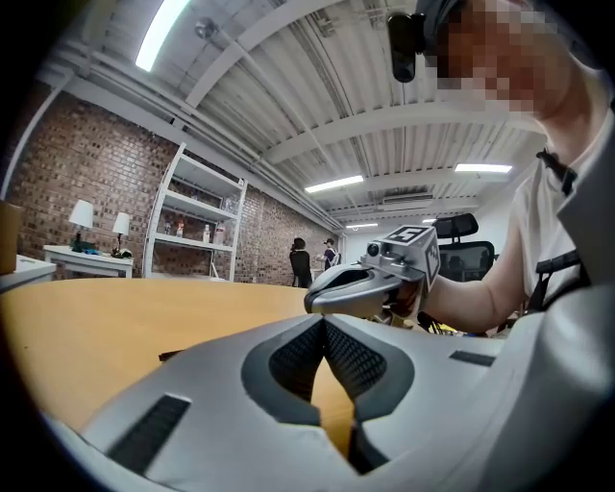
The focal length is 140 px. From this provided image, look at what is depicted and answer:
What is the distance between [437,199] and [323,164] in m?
3.772

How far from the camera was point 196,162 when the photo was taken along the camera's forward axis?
1186 mm

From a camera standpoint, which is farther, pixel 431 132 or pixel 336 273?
pixel 431 132

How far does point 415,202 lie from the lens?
11.244 ft

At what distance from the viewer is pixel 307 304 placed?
131 millimetres

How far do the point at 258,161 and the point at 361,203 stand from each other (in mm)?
3376

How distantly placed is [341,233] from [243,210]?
142.45 inches

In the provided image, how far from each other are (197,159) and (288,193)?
1967 mm

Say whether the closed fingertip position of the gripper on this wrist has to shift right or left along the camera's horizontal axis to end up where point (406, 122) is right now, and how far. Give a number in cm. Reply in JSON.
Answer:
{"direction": "right", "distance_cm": 114.6}

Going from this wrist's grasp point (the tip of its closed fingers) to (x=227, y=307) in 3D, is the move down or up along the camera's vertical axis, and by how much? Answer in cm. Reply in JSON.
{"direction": "down", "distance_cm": 11.8}

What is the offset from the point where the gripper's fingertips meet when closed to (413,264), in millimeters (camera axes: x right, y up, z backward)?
(108, 25, -46)

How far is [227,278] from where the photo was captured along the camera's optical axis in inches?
81.41

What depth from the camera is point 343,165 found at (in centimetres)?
284.4

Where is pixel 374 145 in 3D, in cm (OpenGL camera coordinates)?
(100.9, 170.5, -221.2)

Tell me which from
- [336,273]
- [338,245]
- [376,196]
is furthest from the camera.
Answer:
[338,245]

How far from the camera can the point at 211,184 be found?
5.219 feet

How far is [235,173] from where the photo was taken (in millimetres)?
2212

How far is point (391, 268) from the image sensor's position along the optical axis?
6.49 inches

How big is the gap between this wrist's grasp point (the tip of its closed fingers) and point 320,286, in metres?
0.038

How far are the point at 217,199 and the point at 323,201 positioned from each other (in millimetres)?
3086

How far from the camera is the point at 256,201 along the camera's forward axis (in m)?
2.679

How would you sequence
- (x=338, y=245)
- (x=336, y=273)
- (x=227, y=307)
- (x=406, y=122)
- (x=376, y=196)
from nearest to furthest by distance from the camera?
(x=336, y=273) < (x=227, y=307) < (x=406, y=122) < (x=376, y=196) < (x=338, y=245)

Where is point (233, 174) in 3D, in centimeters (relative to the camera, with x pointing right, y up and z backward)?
(-144.3, 115.9, -217.9)

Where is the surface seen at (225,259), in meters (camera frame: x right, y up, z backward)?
(-1.465, -0.298, -2.074)

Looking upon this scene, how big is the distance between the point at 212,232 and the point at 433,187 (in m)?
5.063

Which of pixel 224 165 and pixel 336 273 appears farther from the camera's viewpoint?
pixel 224 165
